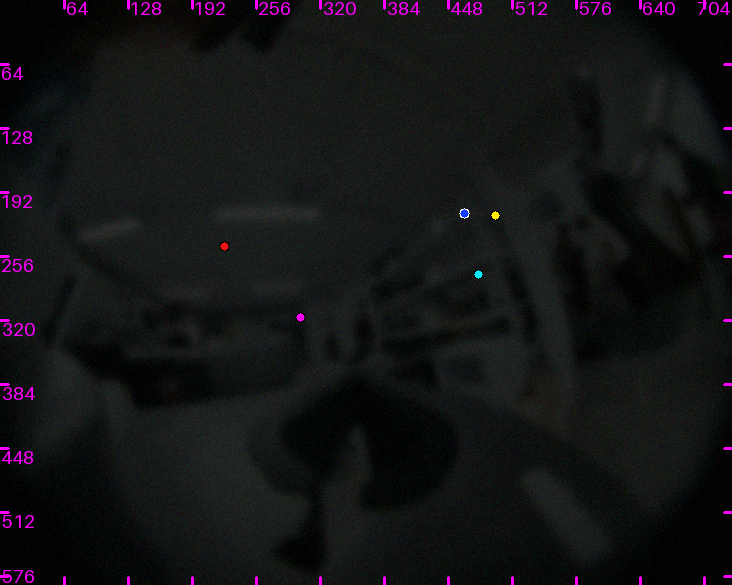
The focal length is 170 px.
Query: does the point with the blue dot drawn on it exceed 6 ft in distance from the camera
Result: no
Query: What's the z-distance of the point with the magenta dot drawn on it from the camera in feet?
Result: Its depth is about 17.1 ft.
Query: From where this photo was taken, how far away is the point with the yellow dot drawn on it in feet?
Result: Estimated at 4.5 ft.
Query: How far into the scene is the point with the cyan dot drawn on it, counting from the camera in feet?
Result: About 5.4 ft.
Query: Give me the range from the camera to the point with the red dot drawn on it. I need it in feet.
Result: Looks like 7.9 ft.
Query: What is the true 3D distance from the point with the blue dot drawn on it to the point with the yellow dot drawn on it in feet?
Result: Just about 1.7 ft.
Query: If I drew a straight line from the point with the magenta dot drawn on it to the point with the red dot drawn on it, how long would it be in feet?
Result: They're about 10.6 ft apart.
